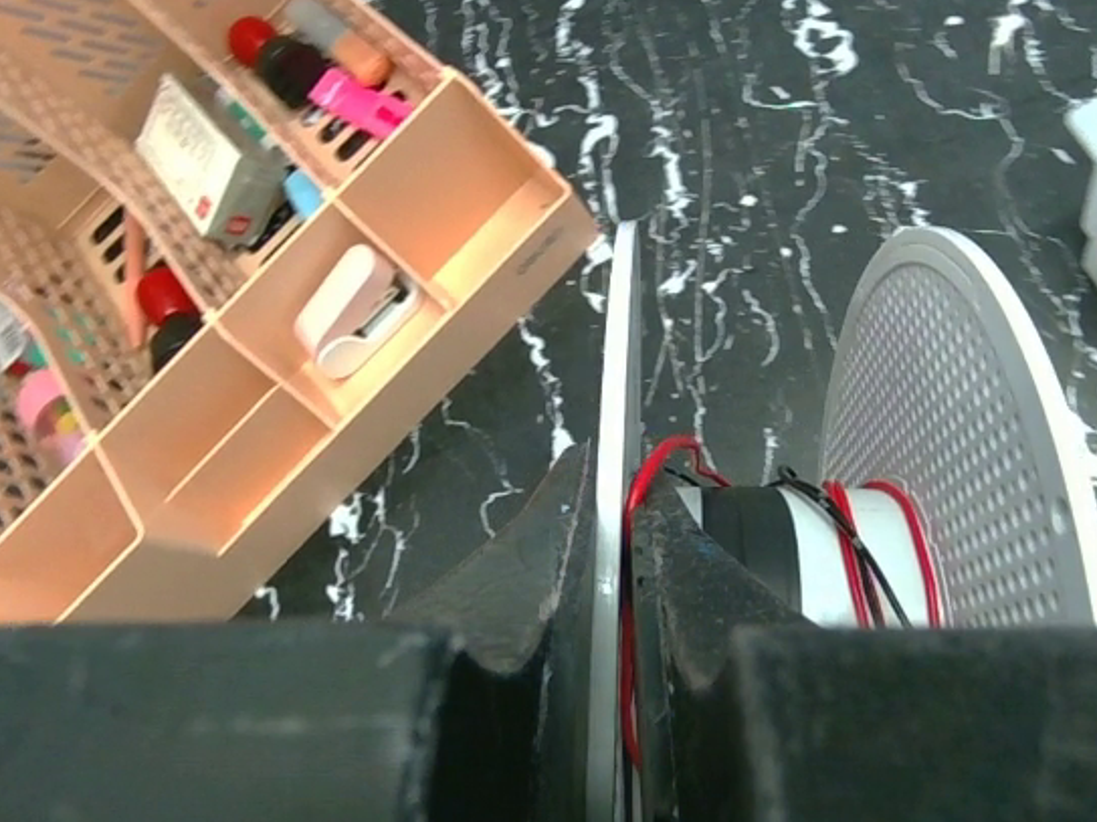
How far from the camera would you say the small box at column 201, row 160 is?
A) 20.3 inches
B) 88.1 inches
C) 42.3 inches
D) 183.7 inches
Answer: A)
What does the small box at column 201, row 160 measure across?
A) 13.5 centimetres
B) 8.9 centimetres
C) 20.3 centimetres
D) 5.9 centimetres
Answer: D)
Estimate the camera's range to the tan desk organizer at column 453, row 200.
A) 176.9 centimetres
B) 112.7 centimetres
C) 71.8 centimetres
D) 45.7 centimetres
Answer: D)
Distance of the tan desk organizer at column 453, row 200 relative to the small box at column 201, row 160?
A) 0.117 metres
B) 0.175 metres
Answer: B)
